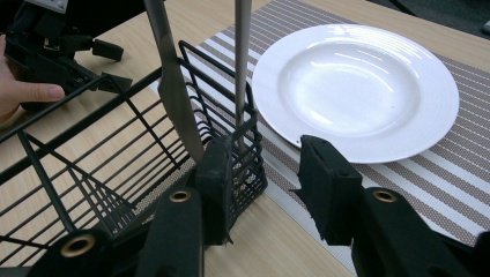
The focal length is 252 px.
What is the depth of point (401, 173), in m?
0.245
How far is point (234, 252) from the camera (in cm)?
22.1
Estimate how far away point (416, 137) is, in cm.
22.9
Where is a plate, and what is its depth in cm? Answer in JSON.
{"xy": [357, 86], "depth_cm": 30.4}
